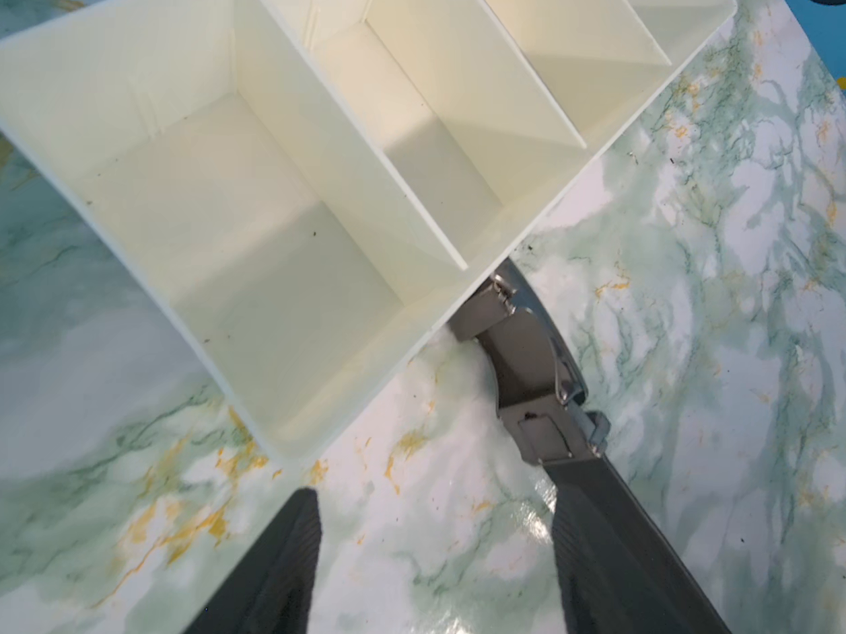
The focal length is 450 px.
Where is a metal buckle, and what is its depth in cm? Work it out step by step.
Pixel: (556, 430)
Edges: (497, 387), (568, 349)
Size in the image = √((568 − 497)² + (387 − 349)²) = 81 px
True size ≈ 3.5 cm
Distance from the camera = focal length × true size ÷ size in the image = 450 × 3.5 ÷ 81 = 19.4 cm
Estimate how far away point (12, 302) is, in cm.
15.0
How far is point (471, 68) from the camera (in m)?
0.196
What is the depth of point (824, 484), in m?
0.289
